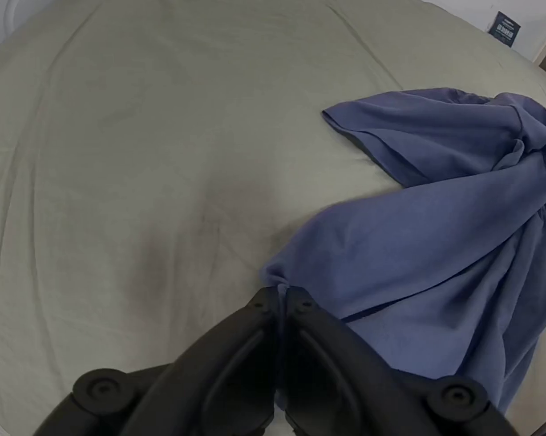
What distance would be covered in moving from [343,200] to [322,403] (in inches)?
5.04

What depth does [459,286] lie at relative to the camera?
14.6cm

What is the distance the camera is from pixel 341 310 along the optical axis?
0.139 meters

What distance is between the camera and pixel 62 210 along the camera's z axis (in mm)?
145

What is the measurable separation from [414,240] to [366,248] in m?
0.037

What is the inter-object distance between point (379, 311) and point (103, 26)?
48.3cm

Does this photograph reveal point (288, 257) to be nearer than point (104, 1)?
Yes

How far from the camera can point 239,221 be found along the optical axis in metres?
0.157

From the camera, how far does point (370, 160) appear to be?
0.610ft

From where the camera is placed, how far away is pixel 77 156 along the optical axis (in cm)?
16.3

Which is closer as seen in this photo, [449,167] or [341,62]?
[449,167]

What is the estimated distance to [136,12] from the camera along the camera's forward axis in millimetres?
269

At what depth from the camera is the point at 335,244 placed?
14.6 cm

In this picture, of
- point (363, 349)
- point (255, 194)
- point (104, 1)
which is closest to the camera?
point (363, 349)

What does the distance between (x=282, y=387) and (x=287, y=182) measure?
0.408ft

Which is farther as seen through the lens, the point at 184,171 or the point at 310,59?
the point at 310,59

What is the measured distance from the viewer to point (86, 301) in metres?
0.126

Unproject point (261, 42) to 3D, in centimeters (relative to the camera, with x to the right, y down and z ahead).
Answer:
(-1.5, -20.0, 24.1)

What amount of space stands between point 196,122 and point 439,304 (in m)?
0.225

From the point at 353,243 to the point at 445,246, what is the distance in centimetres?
7.5

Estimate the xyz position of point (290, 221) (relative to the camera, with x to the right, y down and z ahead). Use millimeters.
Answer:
(11, 2, 160)

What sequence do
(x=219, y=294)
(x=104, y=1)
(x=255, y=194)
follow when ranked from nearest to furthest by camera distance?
(x=219, y=294) < (x=255, y=194) < (x=104, y=1)

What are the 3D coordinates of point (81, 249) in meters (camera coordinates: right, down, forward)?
(-0.127, 0.025, 0.137)
